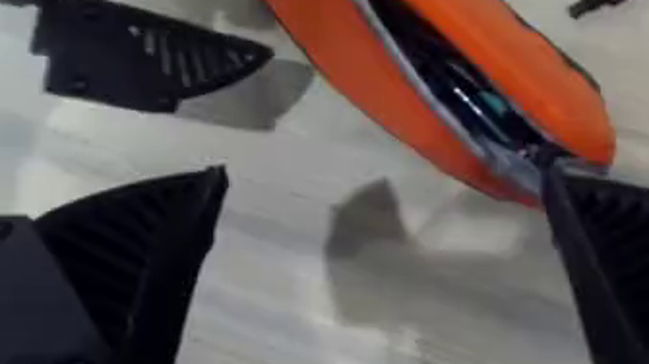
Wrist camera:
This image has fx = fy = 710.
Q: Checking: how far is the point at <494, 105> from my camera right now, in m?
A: about 0.309 meters
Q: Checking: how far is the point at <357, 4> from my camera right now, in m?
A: about 0.313 meters
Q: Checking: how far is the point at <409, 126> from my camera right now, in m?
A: about 0.339 meters
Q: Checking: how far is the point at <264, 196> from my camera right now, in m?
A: about 0.411 meters
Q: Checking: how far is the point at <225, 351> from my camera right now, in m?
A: about 0.415 meters
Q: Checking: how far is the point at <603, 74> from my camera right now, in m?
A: about 0.370 meters
